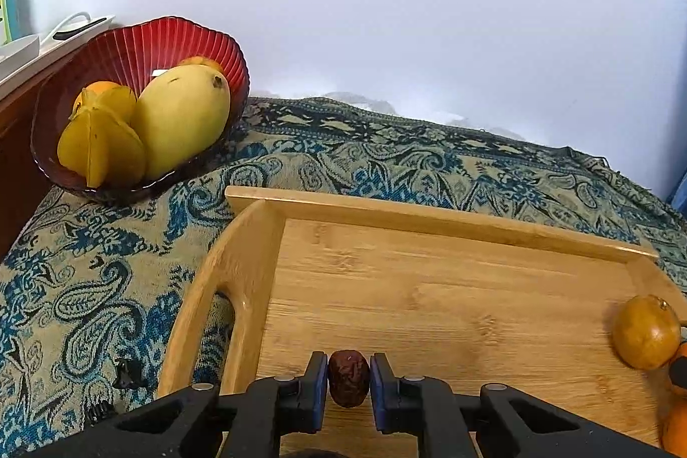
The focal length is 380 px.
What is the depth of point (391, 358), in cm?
19.8
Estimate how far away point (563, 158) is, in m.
0.446
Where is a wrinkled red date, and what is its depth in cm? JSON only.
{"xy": [348, 377], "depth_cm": 14.1}
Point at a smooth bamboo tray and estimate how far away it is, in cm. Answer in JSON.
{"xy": [452, 276], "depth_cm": 24.0}
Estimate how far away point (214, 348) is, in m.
0.191
